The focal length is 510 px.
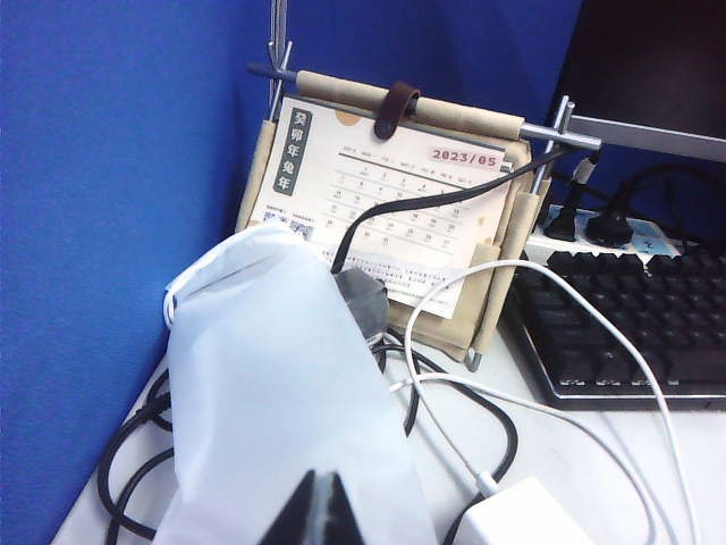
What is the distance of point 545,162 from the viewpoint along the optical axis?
0.312m

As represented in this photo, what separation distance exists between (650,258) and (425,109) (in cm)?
25.2

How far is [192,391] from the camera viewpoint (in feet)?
0.763

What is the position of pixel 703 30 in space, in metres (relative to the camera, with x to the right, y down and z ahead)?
(0.217, -0.160, 0.337)

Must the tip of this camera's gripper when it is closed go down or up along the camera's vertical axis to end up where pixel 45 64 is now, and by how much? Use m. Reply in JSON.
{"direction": "up", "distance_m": 0.110}

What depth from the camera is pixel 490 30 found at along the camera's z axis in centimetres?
48.2

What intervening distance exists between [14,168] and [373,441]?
163mm

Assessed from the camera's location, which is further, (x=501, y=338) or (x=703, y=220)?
(x=703, y=220)

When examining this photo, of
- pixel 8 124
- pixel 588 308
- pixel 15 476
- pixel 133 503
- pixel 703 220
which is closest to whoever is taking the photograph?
pixel 8 124

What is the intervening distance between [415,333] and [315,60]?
306 millimetres

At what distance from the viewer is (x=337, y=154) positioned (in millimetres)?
356

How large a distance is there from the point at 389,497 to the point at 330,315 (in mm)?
103

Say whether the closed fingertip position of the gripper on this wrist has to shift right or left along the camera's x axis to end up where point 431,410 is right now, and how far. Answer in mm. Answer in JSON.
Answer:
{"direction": "right", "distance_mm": 42}

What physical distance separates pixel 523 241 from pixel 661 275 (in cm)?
15.9

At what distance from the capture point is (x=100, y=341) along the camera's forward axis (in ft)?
0.785

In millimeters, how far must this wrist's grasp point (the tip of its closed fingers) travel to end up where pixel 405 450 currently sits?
126

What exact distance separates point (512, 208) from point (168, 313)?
0.223 meters

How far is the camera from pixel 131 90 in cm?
23.8

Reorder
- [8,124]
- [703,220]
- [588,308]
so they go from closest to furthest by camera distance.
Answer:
[8,124] < [588,308] < [703,220]

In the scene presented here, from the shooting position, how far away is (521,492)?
0.231m

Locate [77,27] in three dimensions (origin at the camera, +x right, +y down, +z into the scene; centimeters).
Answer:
(-11.0, -9.2, 19.2)

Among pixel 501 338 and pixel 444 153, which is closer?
pixel 444 153

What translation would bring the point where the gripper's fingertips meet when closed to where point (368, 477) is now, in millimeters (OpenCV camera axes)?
(7, 43, 110)

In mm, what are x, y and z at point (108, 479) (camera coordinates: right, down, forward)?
(-126, 98, 246)

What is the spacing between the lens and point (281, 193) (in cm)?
36.9

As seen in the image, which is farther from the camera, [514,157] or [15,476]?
[514,157]

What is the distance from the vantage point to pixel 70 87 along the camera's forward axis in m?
0.194
